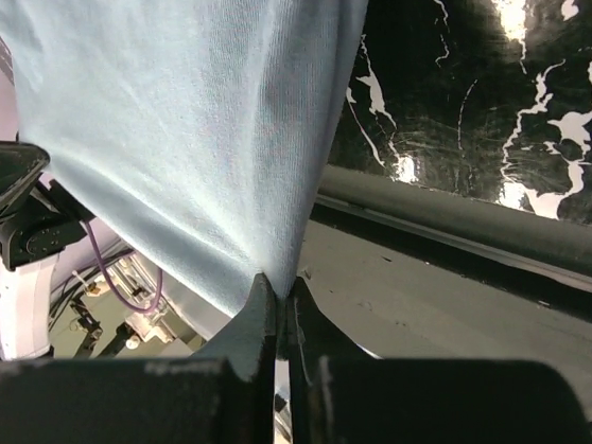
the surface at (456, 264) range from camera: 18.6 cm
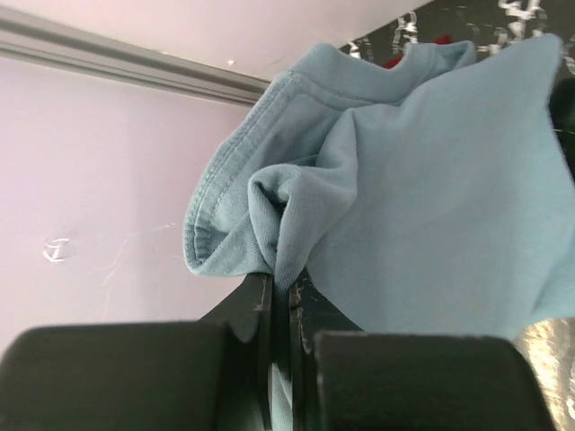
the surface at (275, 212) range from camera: 11.7 cm
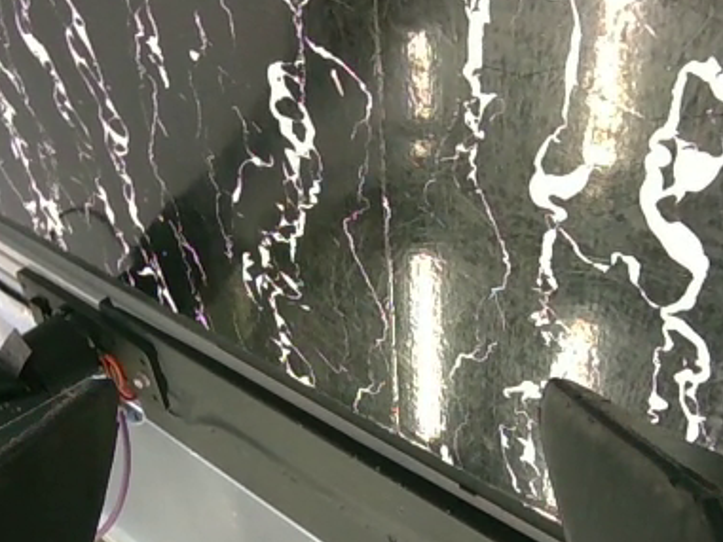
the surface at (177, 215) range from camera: 44.7 cm
